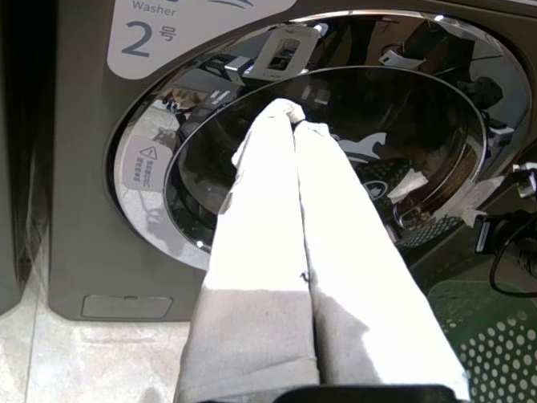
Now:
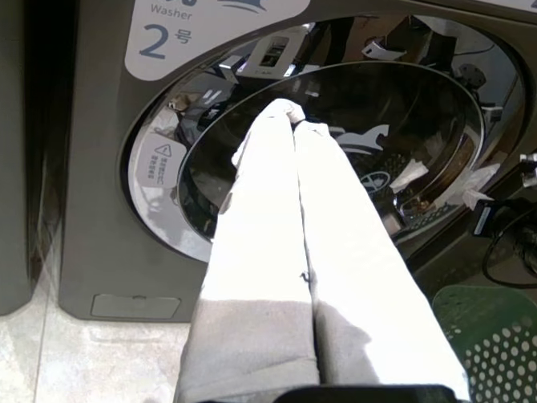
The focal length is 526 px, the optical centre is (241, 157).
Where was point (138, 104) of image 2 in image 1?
[122, 104]
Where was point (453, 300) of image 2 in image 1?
[448, 295]
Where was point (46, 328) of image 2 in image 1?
[36, 330]
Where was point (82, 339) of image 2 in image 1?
[74, 341]
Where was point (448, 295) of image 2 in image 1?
[443, 289]
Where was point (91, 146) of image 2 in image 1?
[76, 147]
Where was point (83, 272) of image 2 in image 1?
[73, 273]
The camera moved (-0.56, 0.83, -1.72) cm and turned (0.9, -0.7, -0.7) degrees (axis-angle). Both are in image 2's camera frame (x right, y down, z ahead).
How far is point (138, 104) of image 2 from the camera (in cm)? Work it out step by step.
Same point in image 1: (122, 104)
Lens distortion: small
Corrected for the turn = (122, 104) rotated by (-0.9, 0.7, 0.7) degrees = (130, 111)
Shift in x = 130 - 138 = -8 px, too small to triangulate
Depth ~ 60.2 cm
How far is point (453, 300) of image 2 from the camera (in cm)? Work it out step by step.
Same point in image 1: (448, 295)
Lens distortion: small
Corrected for the turn = (448, 295) rotated by (-0.9, 0.7, 0.7) degrees = (455, 307)
Shift in y = 307 - 300 = 7 px, too small to triangulate
Depth ~ 108.8 cm
